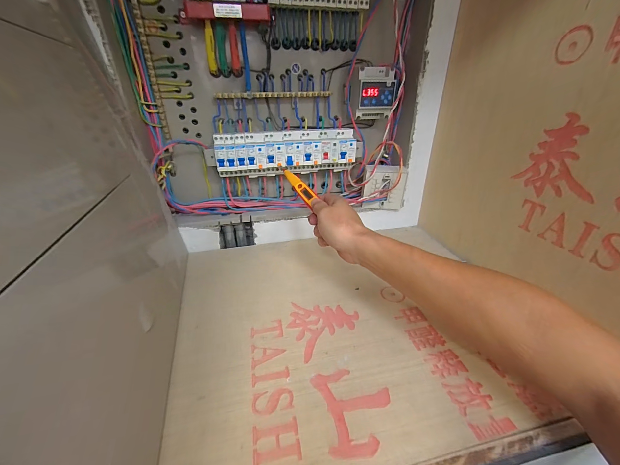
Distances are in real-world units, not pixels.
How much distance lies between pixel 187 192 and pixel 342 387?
49.6 cm

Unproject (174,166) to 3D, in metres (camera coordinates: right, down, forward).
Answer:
(-0.271, -0.132, 0.526)

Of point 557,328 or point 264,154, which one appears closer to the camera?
point 557,328

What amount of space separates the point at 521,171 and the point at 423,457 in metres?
0.371

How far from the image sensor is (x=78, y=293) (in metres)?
0.424

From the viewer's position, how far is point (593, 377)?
0.195 meters

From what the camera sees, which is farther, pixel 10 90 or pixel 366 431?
pixel 10 90

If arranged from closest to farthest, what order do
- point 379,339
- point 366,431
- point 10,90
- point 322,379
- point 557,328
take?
1. point 557,328
2. point 366,431
3. point 322,379
4. point 379,339
5. point 10,90

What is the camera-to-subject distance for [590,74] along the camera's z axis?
0.284m

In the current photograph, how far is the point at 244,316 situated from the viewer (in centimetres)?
37.7

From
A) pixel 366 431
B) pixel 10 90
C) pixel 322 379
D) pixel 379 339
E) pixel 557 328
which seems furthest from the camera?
pixel 10 90

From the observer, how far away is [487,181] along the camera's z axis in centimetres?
42.6

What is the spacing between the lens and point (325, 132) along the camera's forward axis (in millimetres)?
518

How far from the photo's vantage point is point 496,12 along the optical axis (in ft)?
1.241

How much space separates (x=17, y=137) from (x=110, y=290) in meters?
0.261

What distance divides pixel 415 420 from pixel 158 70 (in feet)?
1.993

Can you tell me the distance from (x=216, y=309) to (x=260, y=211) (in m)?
0.224

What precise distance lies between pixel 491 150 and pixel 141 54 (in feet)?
1.898

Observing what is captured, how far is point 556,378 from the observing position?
0.213m

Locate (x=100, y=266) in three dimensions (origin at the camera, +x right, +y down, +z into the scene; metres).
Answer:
(-0.359, 0.058, 0.452)

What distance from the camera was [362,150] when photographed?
53.8cm

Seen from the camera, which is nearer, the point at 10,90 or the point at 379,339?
the point at 379,339

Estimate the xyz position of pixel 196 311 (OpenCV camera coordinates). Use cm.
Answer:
(-16.5, 11.4, 38.2)
